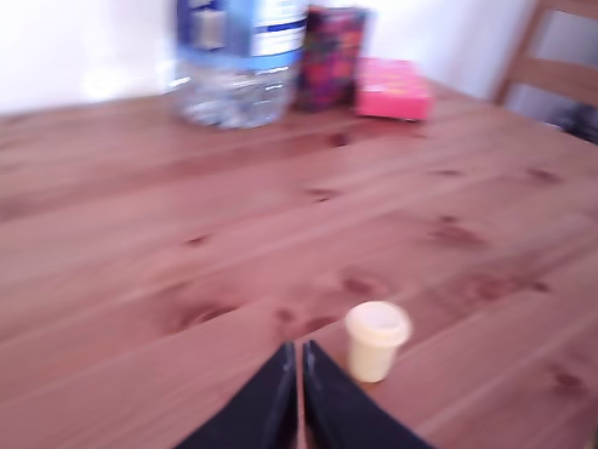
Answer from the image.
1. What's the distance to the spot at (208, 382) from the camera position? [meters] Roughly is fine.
0.32m
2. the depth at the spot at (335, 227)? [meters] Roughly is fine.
0.49m
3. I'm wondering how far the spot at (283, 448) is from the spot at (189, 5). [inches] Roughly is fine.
21in
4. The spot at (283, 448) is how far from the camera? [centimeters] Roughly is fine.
9cm
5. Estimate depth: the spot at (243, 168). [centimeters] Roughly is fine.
56cm
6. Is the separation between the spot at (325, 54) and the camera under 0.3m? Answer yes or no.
no
